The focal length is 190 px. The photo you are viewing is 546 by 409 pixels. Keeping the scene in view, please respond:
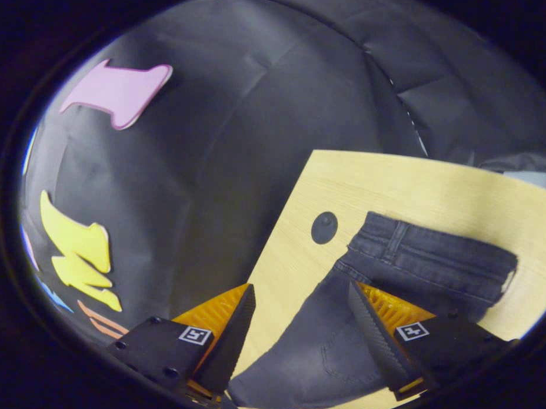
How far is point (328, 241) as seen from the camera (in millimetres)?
269

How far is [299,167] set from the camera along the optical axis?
0.420m

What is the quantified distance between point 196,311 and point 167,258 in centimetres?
31.1

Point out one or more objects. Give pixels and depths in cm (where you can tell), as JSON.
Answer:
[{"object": "dark jeans", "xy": [428, 267]}, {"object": "light wooden desk", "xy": [451, 187], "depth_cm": 13.0}]

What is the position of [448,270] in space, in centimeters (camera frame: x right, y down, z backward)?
(14.0, 6.1, -9.3)

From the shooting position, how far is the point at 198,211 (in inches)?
13.88

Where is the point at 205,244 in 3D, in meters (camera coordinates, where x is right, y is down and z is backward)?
(-0.146, 0.095, -0.374)

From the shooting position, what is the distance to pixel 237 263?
0.421m

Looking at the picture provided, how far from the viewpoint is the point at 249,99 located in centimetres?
34.1

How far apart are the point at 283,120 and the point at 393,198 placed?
0.299 metres

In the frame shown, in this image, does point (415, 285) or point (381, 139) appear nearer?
point (415, 285)

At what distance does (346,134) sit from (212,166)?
0.326 metres

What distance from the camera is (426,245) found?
12.3cm

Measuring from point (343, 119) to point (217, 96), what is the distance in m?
0.300

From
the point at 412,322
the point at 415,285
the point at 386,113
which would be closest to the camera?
the point at 412,322

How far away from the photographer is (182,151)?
0.314 meters

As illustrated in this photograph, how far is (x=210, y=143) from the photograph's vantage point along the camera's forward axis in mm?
335

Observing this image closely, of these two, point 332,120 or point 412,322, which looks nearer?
point 412,322
